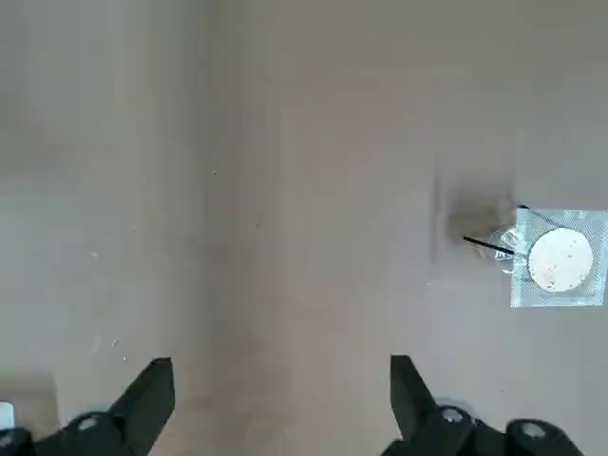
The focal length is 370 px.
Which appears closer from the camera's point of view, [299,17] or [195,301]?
[299,17]

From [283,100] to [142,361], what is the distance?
47.5 cm

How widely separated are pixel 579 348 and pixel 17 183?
0.942 m

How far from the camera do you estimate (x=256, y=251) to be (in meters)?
0.580

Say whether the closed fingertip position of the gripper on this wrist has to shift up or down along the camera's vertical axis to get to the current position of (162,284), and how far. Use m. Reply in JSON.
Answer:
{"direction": "down", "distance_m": 0.033}

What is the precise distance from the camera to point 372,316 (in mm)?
599

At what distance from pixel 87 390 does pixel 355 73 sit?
66.5 centimetres

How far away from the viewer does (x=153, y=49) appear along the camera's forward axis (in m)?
0.535

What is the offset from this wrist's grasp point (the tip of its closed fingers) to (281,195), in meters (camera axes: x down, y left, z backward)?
(-0.107, 0.028, -0.413)

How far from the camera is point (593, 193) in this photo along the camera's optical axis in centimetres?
58.1

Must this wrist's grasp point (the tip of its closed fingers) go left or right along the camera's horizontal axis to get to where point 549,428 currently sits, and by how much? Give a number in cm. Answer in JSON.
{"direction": "right", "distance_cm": 6.7}

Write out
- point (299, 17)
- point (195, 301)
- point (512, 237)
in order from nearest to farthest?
point (512, 237) < point (299, 17) < point (195, 301)

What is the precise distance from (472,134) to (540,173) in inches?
4.98

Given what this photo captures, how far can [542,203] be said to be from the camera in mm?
581

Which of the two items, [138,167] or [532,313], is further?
[532,313]

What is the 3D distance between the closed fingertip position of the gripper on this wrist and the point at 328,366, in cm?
48.7

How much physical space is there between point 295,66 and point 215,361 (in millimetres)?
481

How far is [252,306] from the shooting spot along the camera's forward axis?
1.940 ft

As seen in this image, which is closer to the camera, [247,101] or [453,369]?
[247,101]

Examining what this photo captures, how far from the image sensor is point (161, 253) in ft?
1.889

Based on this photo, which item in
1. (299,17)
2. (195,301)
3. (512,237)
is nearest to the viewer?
(512,237)

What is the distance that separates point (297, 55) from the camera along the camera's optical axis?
0.542 meters

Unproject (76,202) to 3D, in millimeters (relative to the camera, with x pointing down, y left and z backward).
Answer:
(-41, 352, -562)

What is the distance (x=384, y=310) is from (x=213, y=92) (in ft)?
1.413

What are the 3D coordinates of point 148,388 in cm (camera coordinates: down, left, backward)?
(5.1, 5.0, -11.7)

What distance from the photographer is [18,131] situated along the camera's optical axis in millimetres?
545

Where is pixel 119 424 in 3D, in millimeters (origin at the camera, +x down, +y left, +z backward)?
(56, 53, -104)
